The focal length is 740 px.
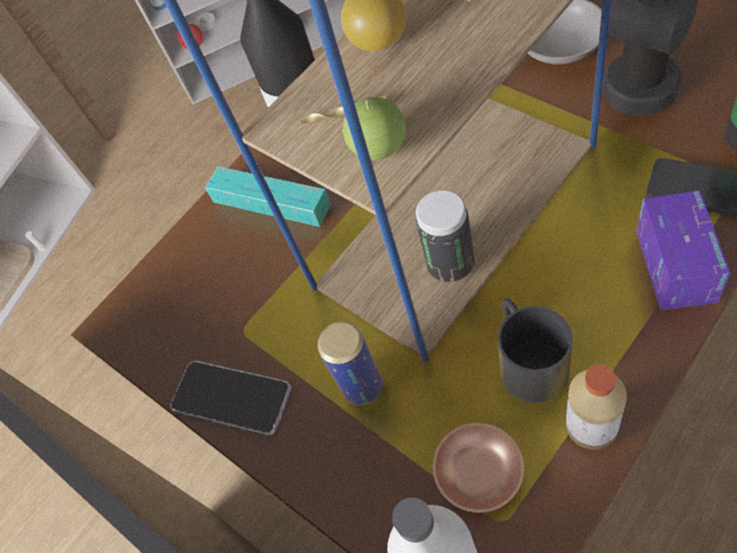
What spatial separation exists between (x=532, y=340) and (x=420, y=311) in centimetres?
15.0

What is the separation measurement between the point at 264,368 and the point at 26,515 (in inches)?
43.85

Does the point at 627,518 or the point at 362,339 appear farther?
the point at 627,518

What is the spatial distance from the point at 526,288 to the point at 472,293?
0.072m

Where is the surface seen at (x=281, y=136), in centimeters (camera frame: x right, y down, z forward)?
(-9.0, -14.4, 76.3)

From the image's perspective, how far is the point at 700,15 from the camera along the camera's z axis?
116.9 cm

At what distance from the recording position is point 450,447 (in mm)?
871

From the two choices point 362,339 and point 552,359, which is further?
point 552,359

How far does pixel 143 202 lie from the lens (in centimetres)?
221.0

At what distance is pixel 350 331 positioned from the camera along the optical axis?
0.841 m

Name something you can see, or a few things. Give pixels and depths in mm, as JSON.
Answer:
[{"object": "bottle", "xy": [595, 407], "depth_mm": 765}, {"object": "jar", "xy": [445, 235], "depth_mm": 904}, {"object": "box", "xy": [286, 194], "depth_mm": 1093}, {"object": "can", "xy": [350, 362], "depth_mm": 831}]

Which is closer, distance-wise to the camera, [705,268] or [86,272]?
[705,268]

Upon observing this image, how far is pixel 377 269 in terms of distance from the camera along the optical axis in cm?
103.0

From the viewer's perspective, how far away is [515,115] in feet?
3.694

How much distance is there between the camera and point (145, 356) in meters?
1.039

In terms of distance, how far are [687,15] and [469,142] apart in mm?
335

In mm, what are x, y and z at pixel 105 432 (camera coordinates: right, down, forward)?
(-653, 388, 1831)

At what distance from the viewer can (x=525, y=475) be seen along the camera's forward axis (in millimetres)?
852
